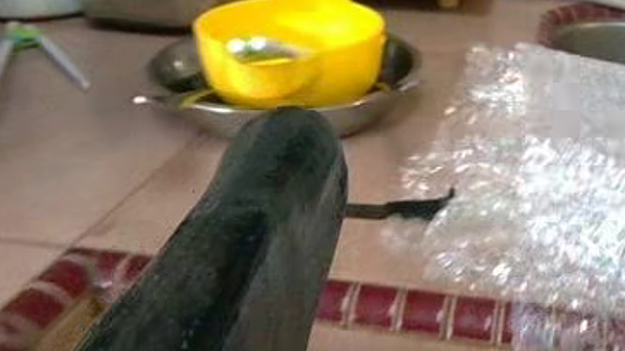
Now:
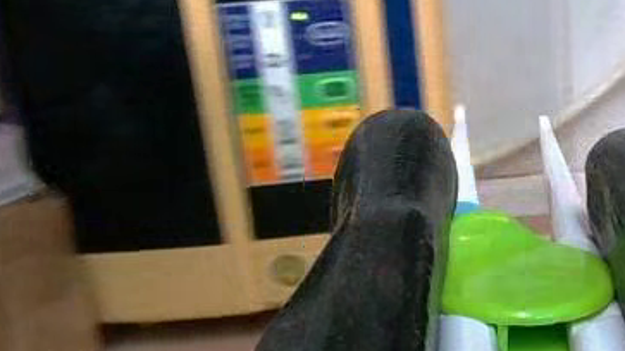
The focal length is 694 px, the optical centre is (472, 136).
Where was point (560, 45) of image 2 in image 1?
out of view
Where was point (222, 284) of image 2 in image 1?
out of view
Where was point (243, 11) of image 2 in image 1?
out of view
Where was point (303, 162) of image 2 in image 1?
out of view
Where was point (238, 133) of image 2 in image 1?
out of view
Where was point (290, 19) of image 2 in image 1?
out of view
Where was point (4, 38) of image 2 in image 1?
out of view
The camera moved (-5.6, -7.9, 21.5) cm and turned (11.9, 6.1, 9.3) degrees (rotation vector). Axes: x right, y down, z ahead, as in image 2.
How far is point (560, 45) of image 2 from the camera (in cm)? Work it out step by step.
Same point in image 1: out of view, so can't triangulate
Depth by eye ≈ 54.3 cm
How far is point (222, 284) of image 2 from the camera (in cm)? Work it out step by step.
Same point in image 1: out of view, so can't triangulate
Depth by eye ≈ 39.0 cm
